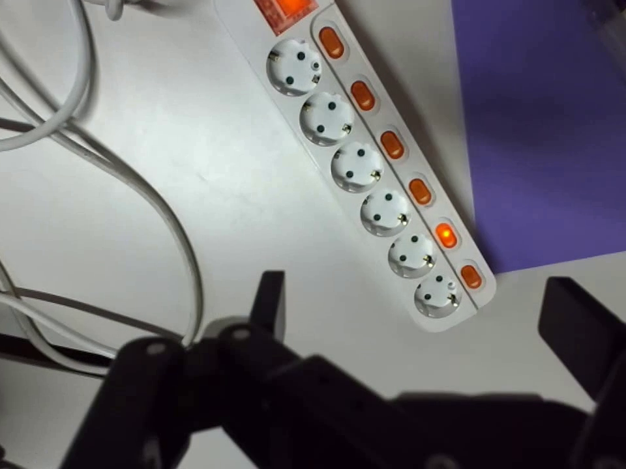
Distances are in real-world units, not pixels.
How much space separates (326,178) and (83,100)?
0.676ft

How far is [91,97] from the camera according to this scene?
38.8cm

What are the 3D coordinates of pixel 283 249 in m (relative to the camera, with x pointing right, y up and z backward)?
(-0.026, -0.014, -0.425)

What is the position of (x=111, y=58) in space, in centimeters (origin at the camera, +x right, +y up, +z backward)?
(-15.6, 13.7, -37.8)

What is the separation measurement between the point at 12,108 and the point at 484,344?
45.9 centimetres

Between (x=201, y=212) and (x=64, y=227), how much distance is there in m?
0.122

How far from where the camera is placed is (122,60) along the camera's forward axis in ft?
1.242

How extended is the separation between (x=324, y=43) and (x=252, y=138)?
98 mm

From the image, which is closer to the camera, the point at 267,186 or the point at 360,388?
the point at 360,388

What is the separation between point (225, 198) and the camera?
1.351 feet

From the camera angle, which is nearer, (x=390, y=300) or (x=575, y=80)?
(x=575, y=80)

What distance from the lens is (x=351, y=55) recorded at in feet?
1.123

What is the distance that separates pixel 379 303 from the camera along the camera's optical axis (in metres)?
0.438

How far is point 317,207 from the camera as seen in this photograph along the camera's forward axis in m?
0.411

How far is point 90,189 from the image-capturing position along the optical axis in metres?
0.413

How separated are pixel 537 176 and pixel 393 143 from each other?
13.5 centimetres

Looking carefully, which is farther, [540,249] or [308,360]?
[540,249]

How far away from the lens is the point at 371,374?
0.463m

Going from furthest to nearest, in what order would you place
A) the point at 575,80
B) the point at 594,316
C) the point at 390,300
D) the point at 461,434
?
the point at 390,300 > the point at 575,80 > the point at 594,316 > the point at 461,434

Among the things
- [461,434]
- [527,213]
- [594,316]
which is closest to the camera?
[461,434]

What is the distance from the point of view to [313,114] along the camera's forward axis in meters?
0.365

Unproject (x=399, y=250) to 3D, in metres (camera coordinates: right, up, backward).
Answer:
(0.072, -0.013, -0.396)

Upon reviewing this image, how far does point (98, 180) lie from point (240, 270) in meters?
0.142
